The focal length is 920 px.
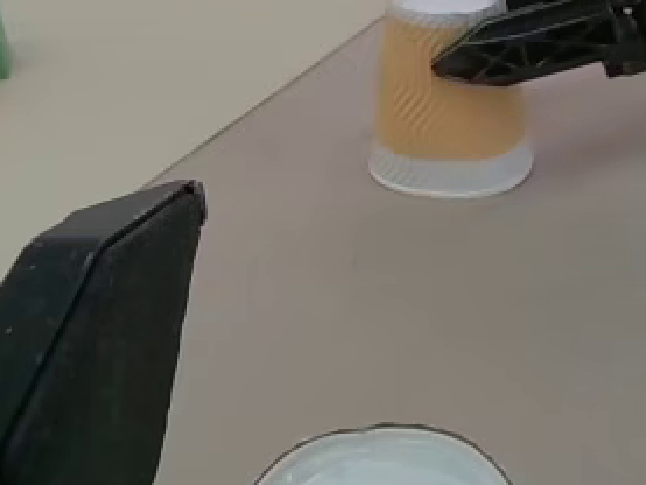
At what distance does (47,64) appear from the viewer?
58.6 cm

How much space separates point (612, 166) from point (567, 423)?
0.535 feet

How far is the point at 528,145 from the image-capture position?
16.57 inches

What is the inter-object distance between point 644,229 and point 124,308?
0.32 metres

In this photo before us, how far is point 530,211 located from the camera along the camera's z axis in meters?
0.39

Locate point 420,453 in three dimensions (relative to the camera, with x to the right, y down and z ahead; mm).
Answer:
(19, 41, 182)

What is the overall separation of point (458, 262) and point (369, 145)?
0.368 ft

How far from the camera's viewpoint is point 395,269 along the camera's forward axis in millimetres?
372

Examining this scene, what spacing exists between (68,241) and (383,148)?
0.36 m

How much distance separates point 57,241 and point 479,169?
0.34 m

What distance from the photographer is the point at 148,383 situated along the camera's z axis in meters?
0.09

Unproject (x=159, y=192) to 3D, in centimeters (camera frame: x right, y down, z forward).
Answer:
(-1.7, -0.5, 9.7)

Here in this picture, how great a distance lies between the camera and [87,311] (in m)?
0.07

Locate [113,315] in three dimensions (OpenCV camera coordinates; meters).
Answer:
(-0.017, 0.006, 0.079)

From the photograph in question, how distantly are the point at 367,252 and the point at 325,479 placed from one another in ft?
0.68

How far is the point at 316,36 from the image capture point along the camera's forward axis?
0.59 metres

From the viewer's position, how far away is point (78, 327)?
0.239 ft

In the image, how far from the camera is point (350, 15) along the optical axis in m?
0.62
